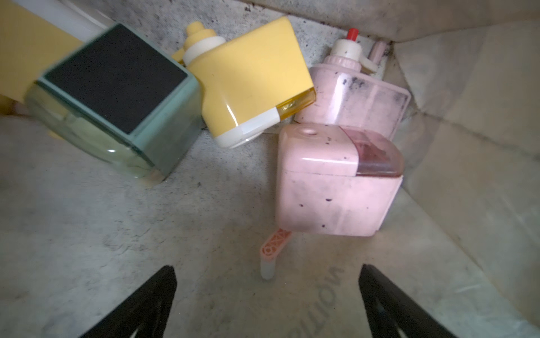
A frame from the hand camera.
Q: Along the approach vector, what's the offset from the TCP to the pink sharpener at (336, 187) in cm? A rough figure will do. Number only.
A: 4
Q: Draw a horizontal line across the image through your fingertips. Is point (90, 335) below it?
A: yes
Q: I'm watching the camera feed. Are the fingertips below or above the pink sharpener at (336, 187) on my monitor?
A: below
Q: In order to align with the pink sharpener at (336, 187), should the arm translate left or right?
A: right
